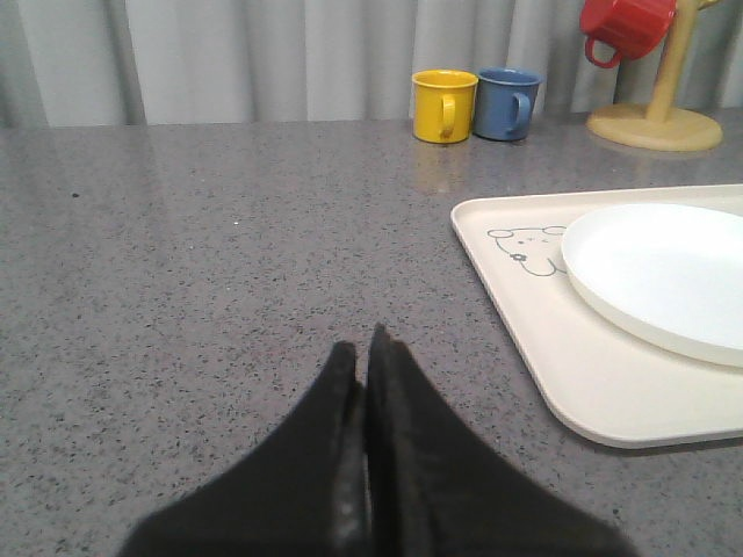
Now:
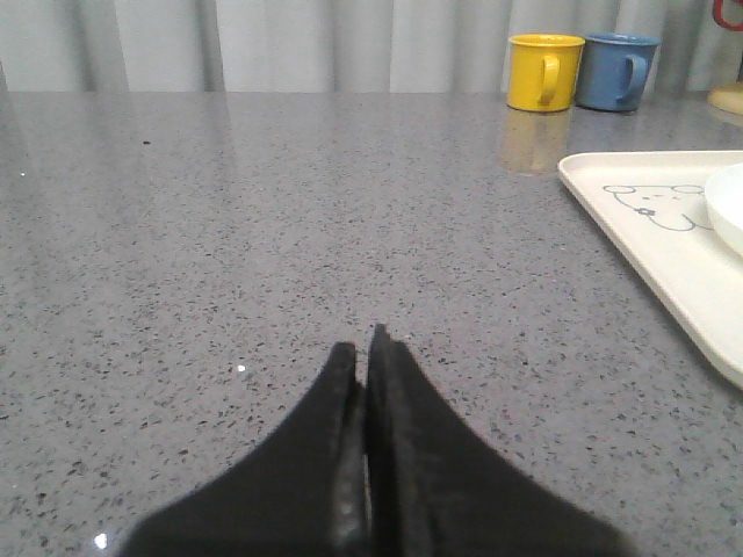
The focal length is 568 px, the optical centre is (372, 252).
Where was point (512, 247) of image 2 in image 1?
[410, 300]
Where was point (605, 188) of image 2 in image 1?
[489, 233]
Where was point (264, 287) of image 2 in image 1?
[201, 357]
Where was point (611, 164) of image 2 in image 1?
[496, 207]
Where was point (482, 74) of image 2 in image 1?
[391, 102]
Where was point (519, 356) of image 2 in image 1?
hidden
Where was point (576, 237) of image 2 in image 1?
[462, 286]
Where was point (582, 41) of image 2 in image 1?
[475, 79]
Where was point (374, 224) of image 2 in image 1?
[295, 282]
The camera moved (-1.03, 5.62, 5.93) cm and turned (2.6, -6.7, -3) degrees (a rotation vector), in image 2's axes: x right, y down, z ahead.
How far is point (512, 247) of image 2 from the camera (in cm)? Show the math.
Match in image 1: (410, 300)
Lens distortion: small
Without the rotation = (410, 300) rotated by (-2.6, 6.7, 3) degrees = (475, 331)
Shift in y = 331 - 247 = 84 px
Pixels from centre = 331 - 252 = 79 px
Depth = (focal length * move down - pixels from centre * move ahead) / shift = (568 * 5.62 - 79 * 5.93) / 84 = (3192.16 - 468.47) / 84 = 2723.69 / 84 = 32.4 cm
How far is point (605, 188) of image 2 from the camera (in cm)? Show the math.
Match in image 1: (489, 233)
Lens distortion: small
Without the rotation = (489, 233) rotated by (-2.6, 6.7, 3) degrees = (560, 267)
Shift in y = 267 - 188 = 79 px
Pixels from centre = 267 - 252 = 15 px
Depth = (focal length * move down - pixels from centre * move ahead) / shift = (568 * 5.62 - 15 * 5.93) / 79 = (3192.16 - 88.95) / 79 = 3103.21 / 79 = 39.3 cm
